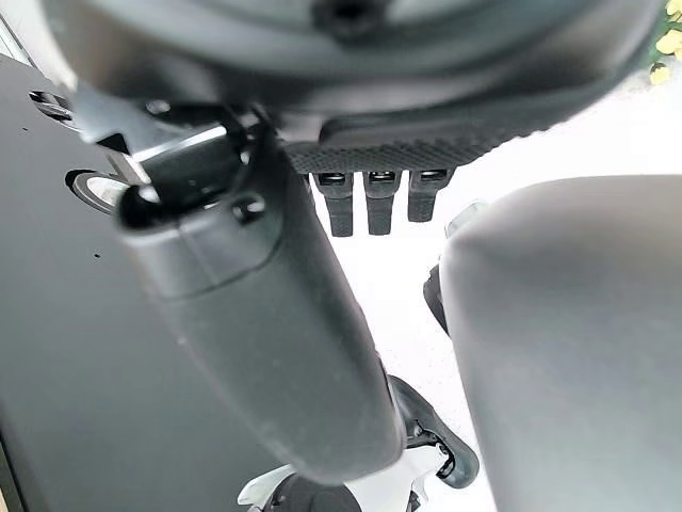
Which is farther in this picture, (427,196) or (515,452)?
(427,196)

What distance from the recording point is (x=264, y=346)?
0.206 feet

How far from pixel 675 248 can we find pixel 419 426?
0.529 metres

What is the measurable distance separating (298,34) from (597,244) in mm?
90

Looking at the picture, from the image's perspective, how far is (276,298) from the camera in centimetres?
5.9

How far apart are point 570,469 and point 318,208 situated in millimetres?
141

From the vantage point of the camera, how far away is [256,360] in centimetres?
6.4

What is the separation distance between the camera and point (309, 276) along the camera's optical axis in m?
0.062

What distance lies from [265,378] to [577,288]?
78 millimetres

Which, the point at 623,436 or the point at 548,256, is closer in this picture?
the point at 623,436

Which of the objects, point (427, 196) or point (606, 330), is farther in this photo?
point (427, 196)

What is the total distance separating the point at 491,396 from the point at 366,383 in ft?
0.115

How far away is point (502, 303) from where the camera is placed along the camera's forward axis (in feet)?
0.316

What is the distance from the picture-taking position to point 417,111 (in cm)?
5.2

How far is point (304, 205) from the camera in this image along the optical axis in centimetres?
6.3

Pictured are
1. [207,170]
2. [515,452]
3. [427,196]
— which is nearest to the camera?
[207,170]

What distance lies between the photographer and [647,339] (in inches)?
2.43

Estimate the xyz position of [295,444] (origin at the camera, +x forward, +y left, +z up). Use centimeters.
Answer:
(7.5, 1.0, -4.2)

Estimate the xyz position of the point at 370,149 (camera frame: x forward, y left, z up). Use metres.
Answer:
(0.073, -0.007, 0.026)

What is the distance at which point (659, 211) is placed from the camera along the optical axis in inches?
3.14

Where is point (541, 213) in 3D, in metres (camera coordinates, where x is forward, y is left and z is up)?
(0.107, -0.067, 0.017)

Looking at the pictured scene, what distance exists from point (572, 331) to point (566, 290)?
1.2 cm

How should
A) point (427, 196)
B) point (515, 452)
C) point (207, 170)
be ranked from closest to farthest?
point (207, 170)
point (515, 452)
point (427, 196)
